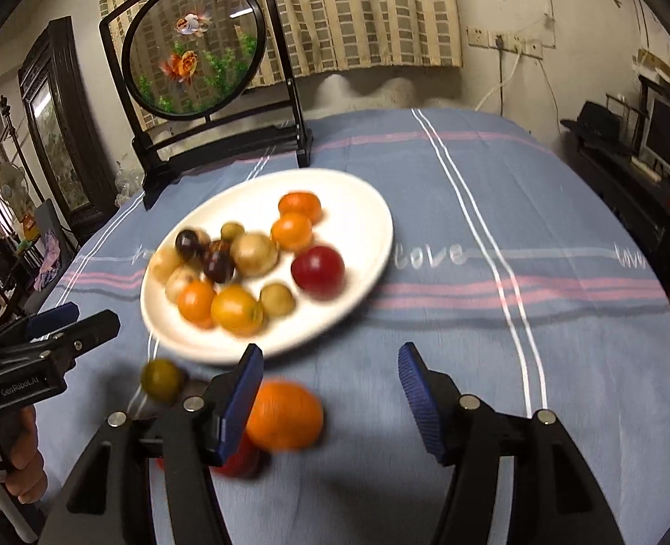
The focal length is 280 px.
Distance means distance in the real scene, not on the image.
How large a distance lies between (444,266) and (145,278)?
288 mm

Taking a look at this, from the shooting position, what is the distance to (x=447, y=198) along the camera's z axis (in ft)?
0.934

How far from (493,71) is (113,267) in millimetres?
1286

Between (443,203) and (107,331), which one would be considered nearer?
(107,331)

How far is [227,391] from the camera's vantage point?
80 mm

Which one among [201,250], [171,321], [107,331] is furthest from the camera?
[201,250]

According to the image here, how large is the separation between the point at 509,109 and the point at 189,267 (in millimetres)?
1213

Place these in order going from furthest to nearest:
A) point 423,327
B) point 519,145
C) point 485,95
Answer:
point 485,95 → point 519,145 → point 423,327

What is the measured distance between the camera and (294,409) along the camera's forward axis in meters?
0.130

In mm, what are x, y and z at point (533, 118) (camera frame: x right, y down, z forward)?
(829, -646, 810)

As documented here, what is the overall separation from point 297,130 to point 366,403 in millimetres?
424

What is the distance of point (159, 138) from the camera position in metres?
1.082

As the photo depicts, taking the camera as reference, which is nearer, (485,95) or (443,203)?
(443,203)

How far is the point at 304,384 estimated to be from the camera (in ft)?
0.580

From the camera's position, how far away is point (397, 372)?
17.1cm

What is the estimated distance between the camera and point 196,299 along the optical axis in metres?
0.201

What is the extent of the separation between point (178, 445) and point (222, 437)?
0.044 feet

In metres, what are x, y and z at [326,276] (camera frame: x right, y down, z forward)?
(-0.006, 0.003, 0.198)

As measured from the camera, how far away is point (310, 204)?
272 mm

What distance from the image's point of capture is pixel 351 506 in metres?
0.115

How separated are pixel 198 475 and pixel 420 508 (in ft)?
0.428

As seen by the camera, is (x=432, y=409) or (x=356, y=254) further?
(x=356, y=254)

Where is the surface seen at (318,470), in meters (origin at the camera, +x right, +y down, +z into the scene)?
(-0.010, 0.117, 0.134)
